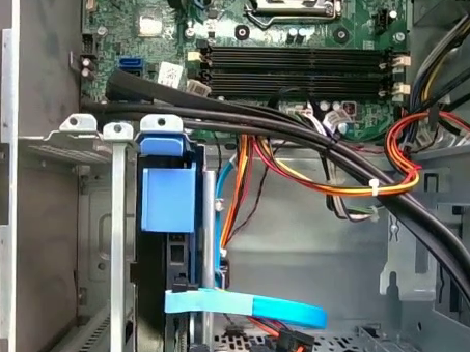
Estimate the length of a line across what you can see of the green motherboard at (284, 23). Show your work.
Actual size ≈ 24.5 cm
Edges: (83, 23), (406, 23)
Size in the image = 406 − 83 = 323 px
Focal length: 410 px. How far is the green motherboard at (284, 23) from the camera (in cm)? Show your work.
Distance = focal length × actual size ÷ size in the image = 410 × 24.5 ÷ 323 = 31.1 cm
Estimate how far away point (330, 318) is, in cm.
32.6
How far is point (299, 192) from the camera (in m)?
0.327
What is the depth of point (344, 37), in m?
0.308
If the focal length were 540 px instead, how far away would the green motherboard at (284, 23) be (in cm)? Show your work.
Distance = focal length × actual size ÷ size in the image = 540 × 24.5 ÷ 323 = 41.0 cm
